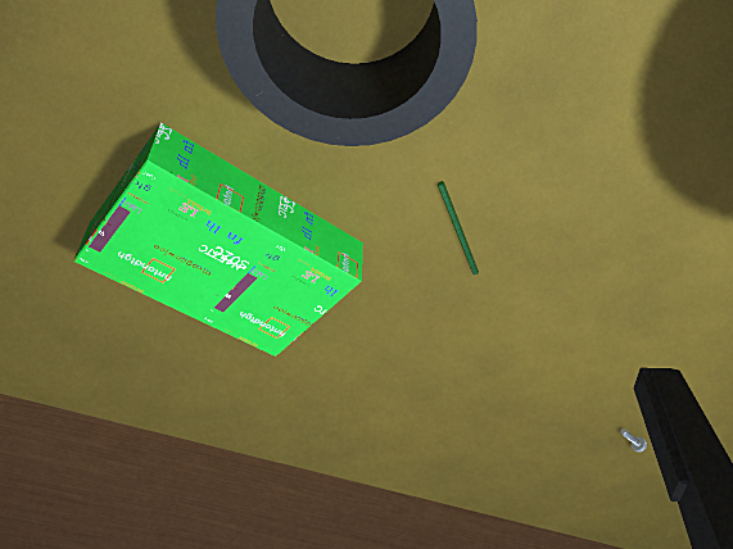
Operator: Give the depth of the box at pixel x=220, y=245 relative to the camera. No need to be exact.
Robot: 0.41 metres
Operator: From this vantage point, how far off is the bolt at pixel x=636, y=441? No need to be exact.
Robot: 0.58 metres
Operator: Depth estimate for point x=601, y=462, please. No need to be exact.
Robot: 0.62 metres
Operator: Taking 0.8 metres as the threshold, is point x=229, y=431 beyond it from the camera? Reply YES or NO.
Robot: NO
